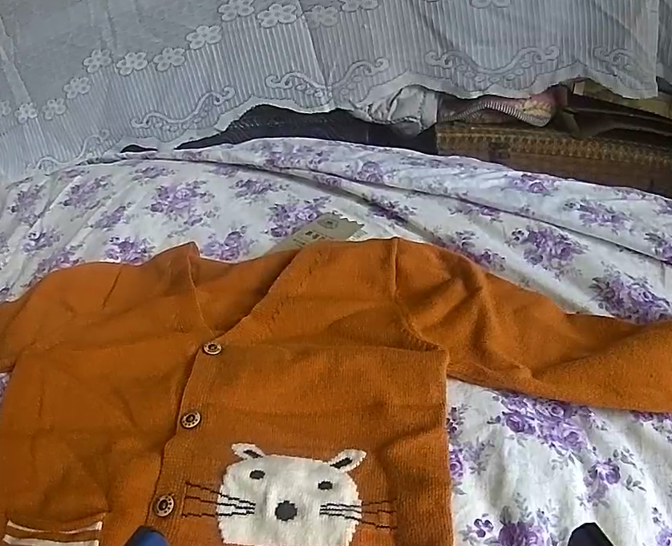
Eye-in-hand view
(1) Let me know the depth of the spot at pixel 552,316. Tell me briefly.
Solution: Around 34.1 cm.
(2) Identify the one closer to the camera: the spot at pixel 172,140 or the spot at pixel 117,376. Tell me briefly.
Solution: The spot at pixel 117,376 is nearer.
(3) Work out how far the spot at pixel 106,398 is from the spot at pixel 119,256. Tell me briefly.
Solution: Best guess: 20.0 cm.
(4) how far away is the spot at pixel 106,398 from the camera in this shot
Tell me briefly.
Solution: Estimated at 30.1 cm.
